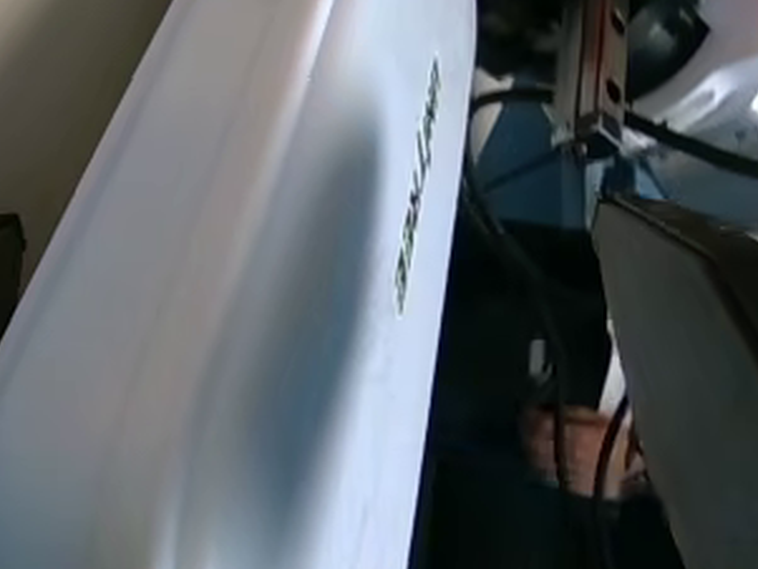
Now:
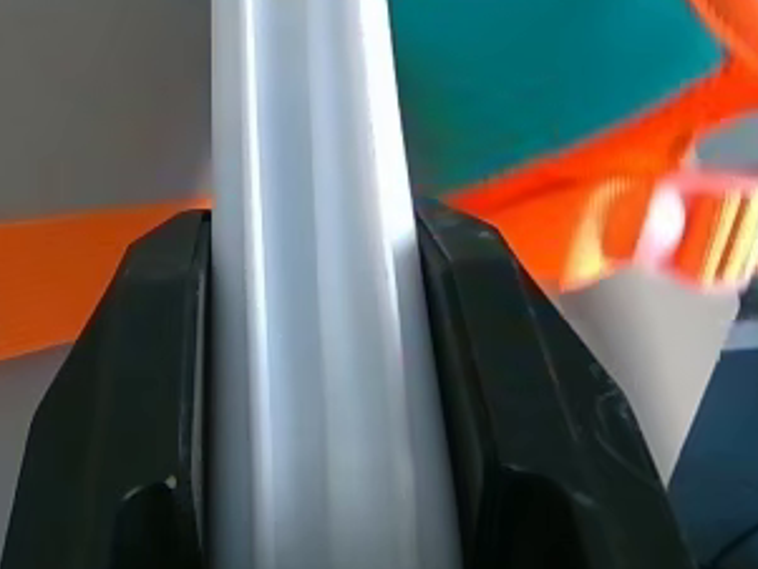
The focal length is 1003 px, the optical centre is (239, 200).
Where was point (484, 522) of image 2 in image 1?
on the gripper
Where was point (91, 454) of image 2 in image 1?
on the gripper
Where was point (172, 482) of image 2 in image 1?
on the gripper
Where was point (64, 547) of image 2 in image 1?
on the gripper
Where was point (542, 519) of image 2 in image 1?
on the gripper
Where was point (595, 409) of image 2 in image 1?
on the gripper
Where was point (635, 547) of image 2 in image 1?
on the gripper
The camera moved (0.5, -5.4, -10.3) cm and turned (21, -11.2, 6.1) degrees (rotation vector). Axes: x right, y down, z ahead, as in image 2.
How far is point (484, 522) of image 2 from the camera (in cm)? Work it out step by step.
In image 1: it moves with the camera, so can't triangulate
Depth ≈ 8.1 cm
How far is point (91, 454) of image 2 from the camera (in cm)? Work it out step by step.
In image 1: it moves with the camera, so can't triangulate
Depth ≈ 8.0 cm
